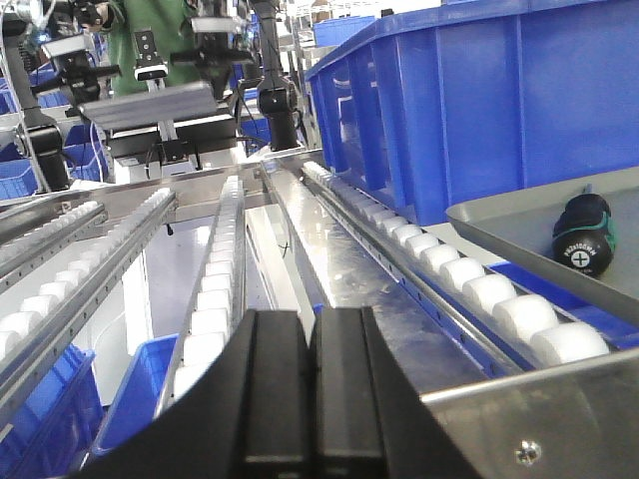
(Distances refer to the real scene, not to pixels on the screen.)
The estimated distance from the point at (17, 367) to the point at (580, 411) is 33 centimetres.
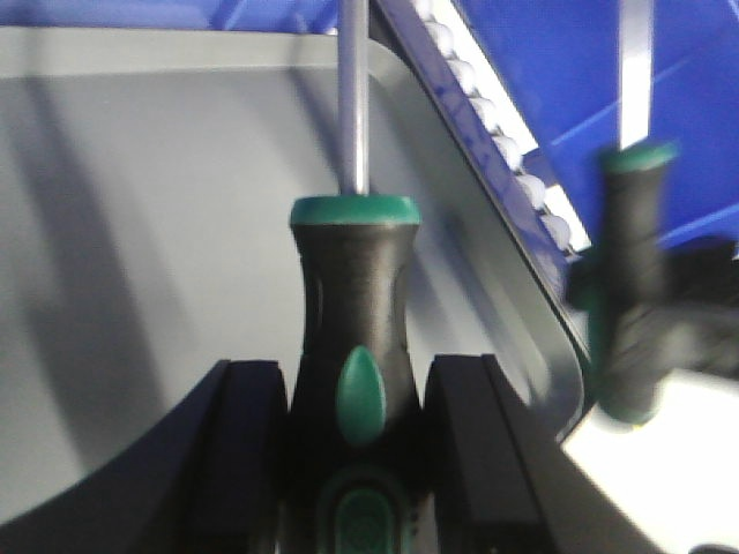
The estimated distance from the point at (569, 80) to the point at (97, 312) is 37 centimetres.
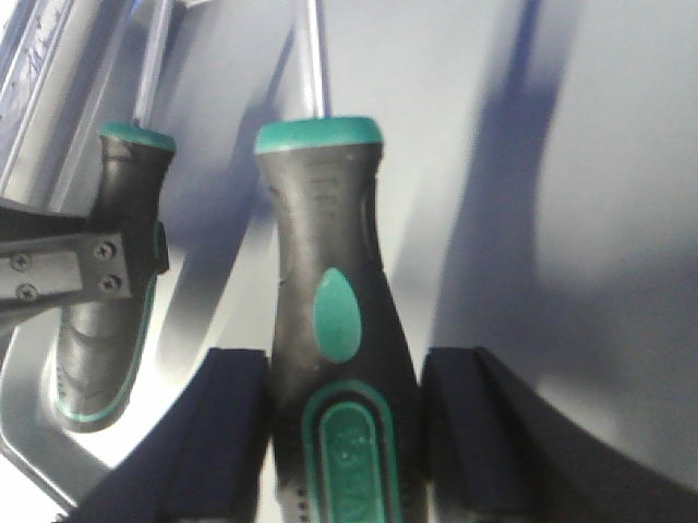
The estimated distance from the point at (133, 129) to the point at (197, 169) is 8 centimetres.
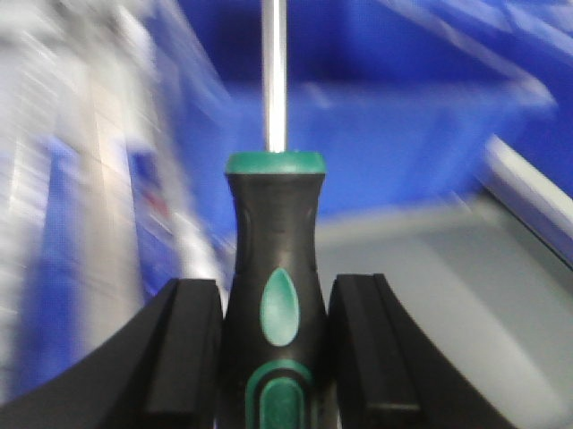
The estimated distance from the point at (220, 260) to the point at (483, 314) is 25 centimetres.
